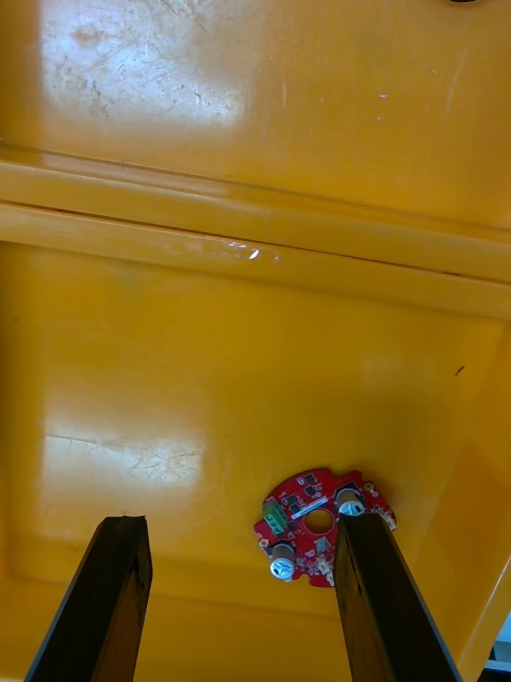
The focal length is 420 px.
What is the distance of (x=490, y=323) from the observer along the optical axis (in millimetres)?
243

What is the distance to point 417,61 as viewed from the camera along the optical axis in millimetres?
201

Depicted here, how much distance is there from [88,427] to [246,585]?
172 millimetres

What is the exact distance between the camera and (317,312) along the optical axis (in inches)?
9.54

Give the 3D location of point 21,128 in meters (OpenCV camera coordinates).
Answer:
(-0.117, -0.105, 0.216)

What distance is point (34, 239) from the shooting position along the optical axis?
171mm

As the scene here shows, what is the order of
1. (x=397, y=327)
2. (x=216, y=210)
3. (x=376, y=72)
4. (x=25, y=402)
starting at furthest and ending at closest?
(x=25, y=402), (x=397, y=327), (x=376, y=72), (x=216, y=210)

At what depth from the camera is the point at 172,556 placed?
1.012 feet

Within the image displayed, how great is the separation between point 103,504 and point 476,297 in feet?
0.876

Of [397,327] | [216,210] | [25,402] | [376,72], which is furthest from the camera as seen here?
[25,402]

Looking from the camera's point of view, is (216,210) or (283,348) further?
(283,348)

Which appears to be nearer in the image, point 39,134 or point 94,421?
point 39,134

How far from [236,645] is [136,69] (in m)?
0.375

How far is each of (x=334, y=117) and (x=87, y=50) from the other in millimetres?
127

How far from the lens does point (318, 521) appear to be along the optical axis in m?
0.287

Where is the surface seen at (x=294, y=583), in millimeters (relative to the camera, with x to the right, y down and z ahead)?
(37, 191, 313)

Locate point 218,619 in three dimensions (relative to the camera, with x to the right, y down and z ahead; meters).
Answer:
(-0.020, 0.220, 0.315)

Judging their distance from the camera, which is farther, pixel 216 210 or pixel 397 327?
pixel 397 327

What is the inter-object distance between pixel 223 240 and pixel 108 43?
12.4 cm

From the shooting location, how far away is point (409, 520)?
0.948 ft

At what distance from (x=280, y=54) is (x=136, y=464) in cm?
25.4

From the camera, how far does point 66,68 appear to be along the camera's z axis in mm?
206

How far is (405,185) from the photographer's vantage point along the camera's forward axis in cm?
22.0
